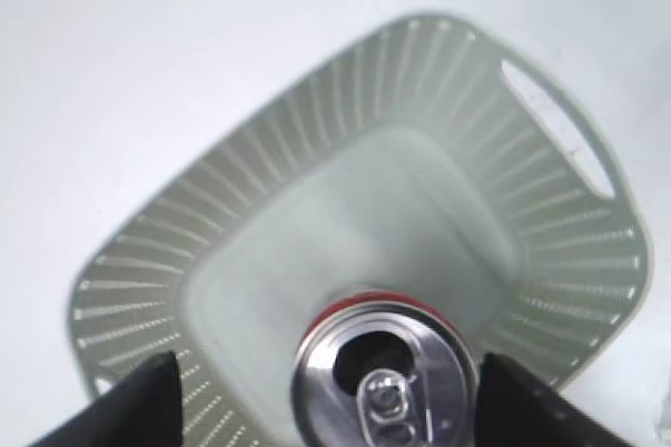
[request] What is the separation between the fingertips and the basket at x=238, y=279? Write numbers in words.
[reply] Eighteen centimetres
